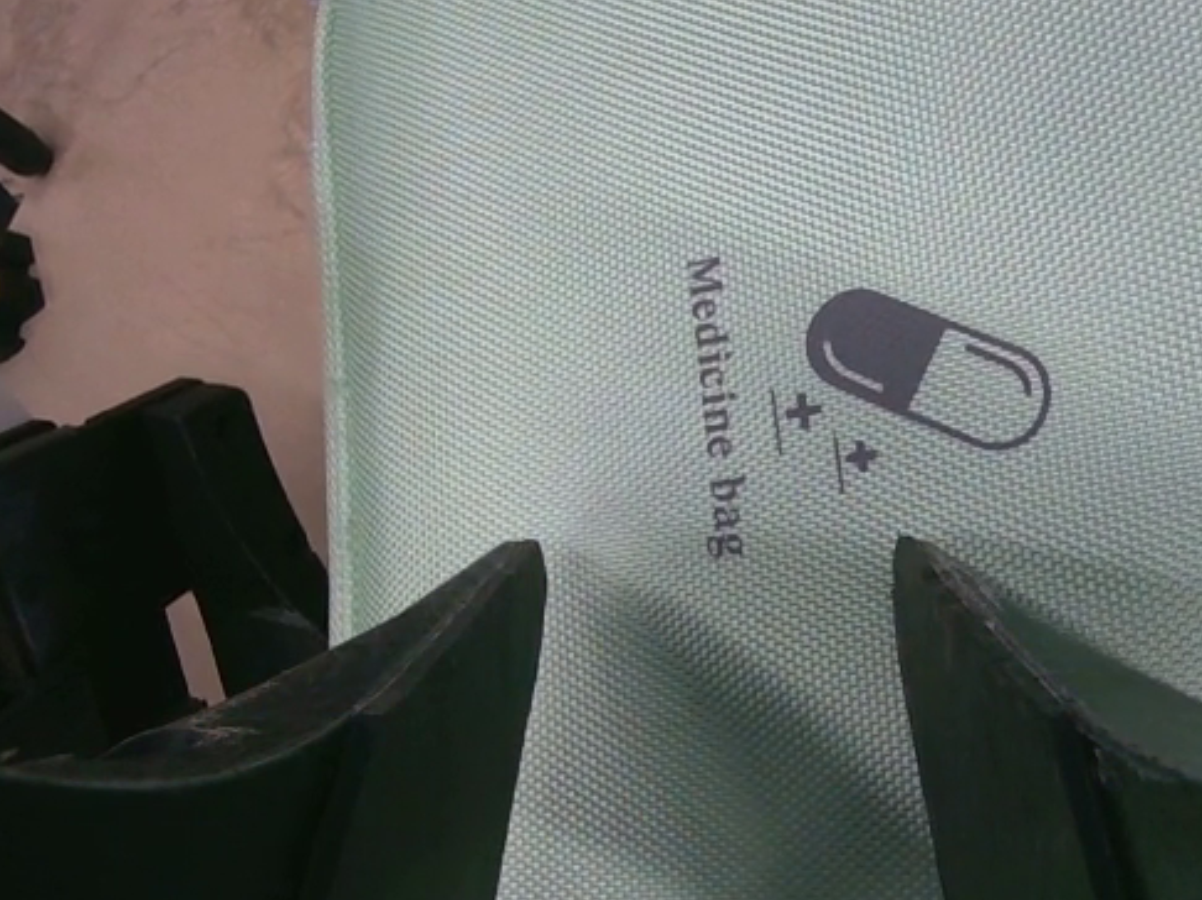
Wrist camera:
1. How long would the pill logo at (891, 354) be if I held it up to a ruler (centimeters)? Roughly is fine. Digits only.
4
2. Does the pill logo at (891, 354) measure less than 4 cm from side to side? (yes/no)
Yes.
